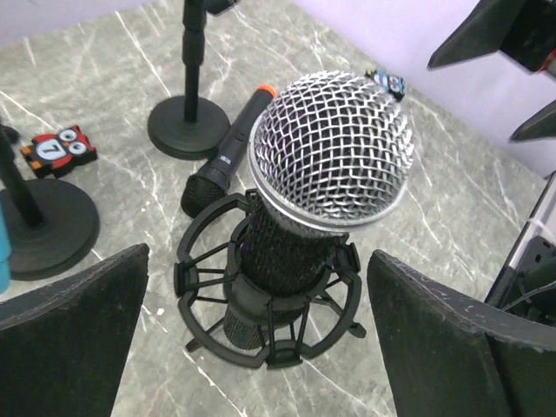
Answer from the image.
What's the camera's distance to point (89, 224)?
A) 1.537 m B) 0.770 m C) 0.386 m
C
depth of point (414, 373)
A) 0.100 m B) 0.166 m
A
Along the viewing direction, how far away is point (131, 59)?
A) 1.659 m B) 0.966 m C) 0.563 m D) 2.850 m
C
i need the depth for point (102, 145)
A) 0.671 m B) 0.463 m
B
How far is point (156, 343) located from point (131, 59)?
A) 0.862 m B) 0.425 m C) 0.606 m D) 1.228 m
B
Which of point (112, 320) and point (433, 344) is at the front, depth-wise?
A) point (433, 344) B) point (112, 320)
A
